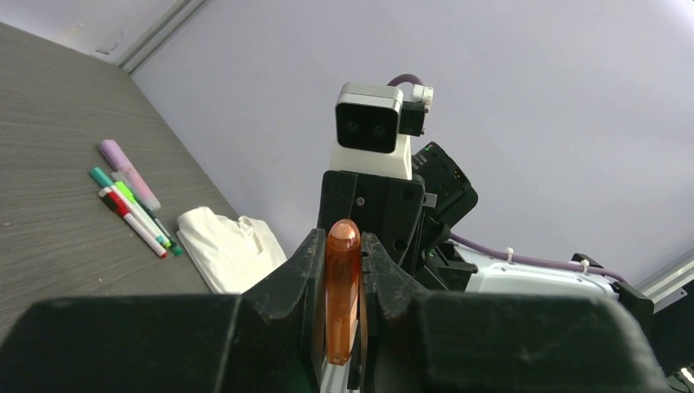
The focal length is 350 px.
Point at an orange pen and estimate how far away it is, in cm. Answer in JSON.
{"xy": [343, 245], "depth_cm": 12.6}
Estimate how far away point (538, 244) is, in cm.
69.3
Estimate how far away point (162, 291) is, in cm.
41.5
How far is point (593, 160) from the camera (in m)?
0.67
